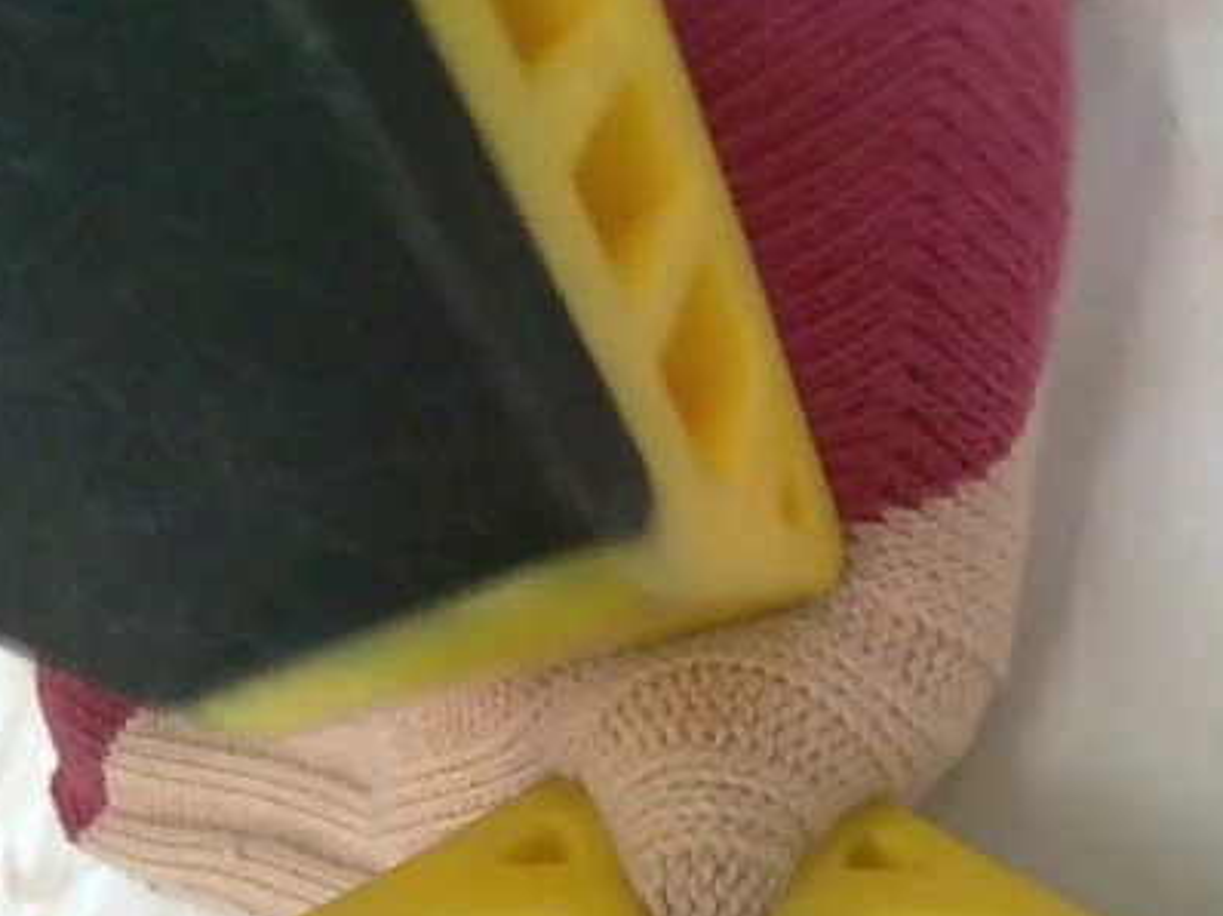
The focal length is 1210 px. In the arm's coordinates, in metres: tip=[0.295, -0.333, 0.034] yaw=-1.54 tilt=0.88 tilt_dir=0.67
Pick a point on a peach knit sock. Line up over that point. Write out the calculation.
Peach knit sock: pixel (794, 690)
Where the gripper would land: (845, 836)
Offset right in the picture ≈ 0.015 m (measured in the arm's xy plane; from this camera angle, the point appears left of the landing spot)
Offset up in the picture ≈ 0.014 m
Picture right, in the arm's axes = (cos(yaw), sin(yaw)) = (cos(-1.54), sin(-1.54)) = (0.031, -1.000)
Picture up, in the arm's axes = (-sin(yaw), cos(yaw)) = (1.000, 0.031)
Move = offset right * picture right + offset up * picture up = 0.015 * (0.031, -1.000) + 0.014 * (1.000, 0.031) = (0.014, -0.015) m
Target = tip + move = (0.295, -0.333) + (0.014, -0.015) = (0.309, -0.348) m
Distance to move = sqrt(0.014^2 + (-0.015)^2) = 0.021 m
Lined up already (within 0.02 m)? 0.021 >= 0.02, so no
